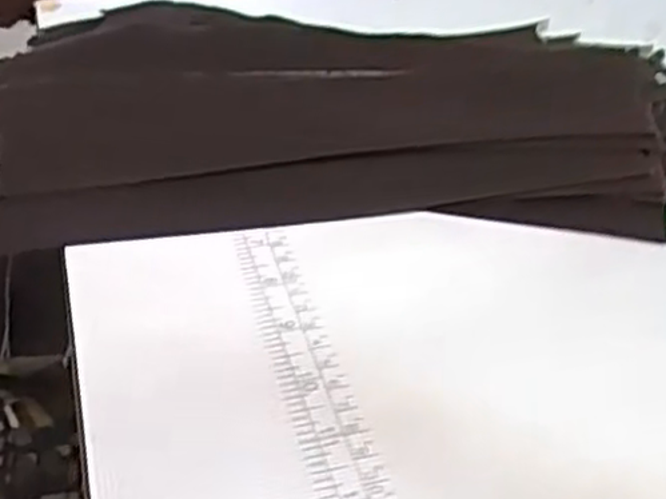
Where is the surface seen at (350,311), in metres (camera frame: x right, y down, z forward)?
(0.006, 0.022, 0.326)

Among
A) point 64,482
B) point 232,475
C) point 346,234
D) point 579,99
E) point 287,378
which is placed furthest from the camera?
point 64,482

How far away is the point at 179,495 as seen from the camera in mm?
263

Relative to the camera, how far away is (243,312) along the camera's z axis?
32.6 centimetres

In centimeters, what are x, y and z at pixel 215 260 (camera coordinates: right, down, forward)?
(-4.6, 0.4, 34.9)

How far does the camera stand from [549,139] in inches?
15.29

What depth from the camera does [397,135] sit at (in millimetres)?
388

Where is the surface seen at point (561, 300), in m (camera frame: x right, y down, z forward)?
(0.084, 0.019, 0.337)

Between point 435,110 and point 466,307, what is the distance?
10.3cm

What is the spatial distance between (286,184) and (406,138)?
55 mm

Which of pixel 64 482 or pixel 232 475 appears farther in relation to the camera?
pixel 64 482

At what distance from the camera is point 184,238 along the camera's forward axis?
36.1cm

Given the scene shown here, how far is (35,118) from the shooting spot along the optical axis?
40.2 centimetres

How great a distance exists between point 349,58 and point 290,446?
0.678 ft

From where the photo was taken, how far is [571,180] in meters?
0.38

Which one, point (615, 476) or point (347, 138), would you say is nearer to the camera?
point (615, 476)

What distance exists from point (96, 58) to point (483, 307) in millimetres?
224

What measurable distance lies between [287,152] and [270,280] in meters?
0.07

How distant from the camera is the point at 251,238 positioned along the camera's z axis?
0.36 metres

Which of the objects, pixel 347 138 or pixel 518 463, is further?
pixel 347 138

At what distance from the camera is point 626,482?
10.72 inches

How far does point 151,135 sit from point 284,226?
0.251ft

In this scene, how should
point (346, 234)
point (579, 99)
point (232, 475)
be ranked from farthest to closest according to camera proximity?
point (579, 99), point (346, 234), point (232, 475)
